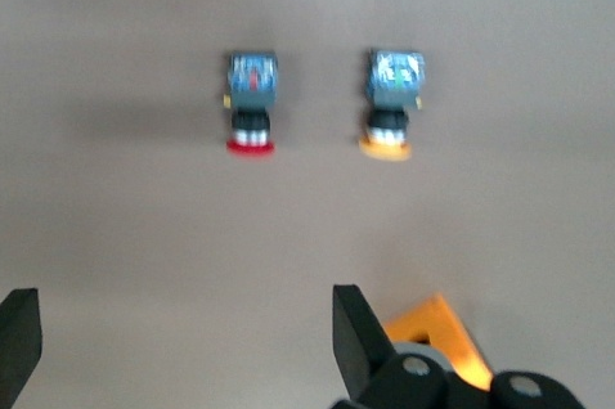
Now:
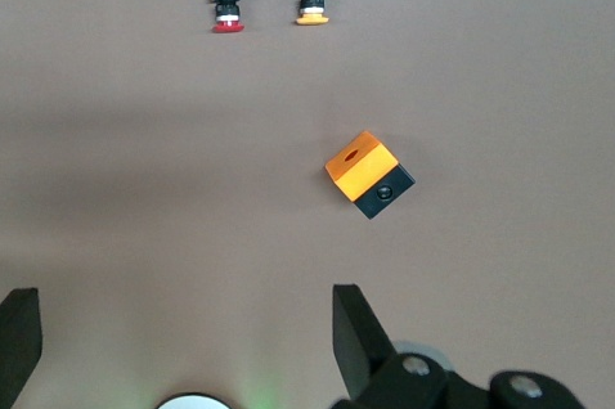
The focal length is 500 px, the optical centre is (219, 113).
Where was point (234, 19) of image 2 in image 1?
[262, 138]
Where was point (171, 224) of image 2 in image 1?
[149, 384]
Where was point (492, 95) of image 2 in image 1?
out of view
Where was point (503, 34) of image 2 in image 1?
out of view
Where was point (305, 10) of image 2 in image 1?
[375, 133]
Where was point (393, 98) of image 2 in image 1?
[487, 256]
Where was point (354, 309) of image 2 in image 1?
on the gripper
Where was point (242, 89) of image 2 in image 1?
[263, 226]
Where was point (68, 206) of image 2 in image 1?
hidden
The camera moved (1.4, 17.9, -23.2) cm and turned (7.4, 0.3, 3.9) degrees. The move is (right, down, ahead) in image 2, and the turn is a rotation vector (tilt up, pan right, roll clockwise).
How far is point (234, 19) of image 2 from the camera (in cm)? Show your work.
Same point in image 1: (262, 138)
Lens distortion: small
Corrected for the turn = (262, 138) rotated by (-7.4, -0.3, -3.9) degrees = (264, 200)
Disparity in y = 200 - 19 = 181 px
Pixels from centre = 200 - 113 = 87 px
Depth = (focal length * move down - pixels from centre * move ahead) / disparity = (500 * 17.9 - 87 * (-23.2)) / 181 = (8950 - (-2018.4)) / 181 = 10968.4 / 181 = 60.6 cm
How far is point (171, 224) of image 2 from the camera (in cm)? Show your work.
Same point in image 1: (149, 384)
Lens distortion: small
Corrected for the turn = (149, 384) rotated by (-7.4, -0.3, -3.9) degrees = (163, 479)
Disparity in y = 479 - 224 = 255 px
Pixels from centre = 479 - 113 = 366 px
Depth = (focal length * move down - pixels from centre * move ahead) / disparity = (500 * 17.9 - 366 * (-23.2)) / 255 = (8950 - (-8491.2)) / 255 = 17441.2 / 255 = 68.4 cm
